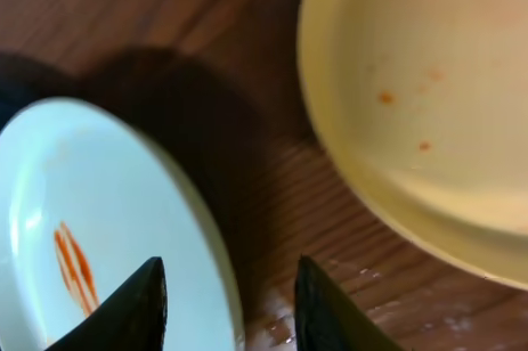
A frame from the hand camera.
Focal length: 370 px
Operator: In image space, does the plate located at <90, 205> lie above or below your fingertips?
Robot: Above
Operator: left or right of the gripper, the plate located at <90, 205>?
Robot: Left
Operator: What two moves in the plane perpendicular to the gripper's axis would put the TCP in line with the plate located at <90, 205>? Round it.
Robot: 7 cm to the left and 4 cm down
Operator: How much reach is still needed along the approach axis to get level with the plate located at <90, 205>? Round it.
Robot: 10 cm
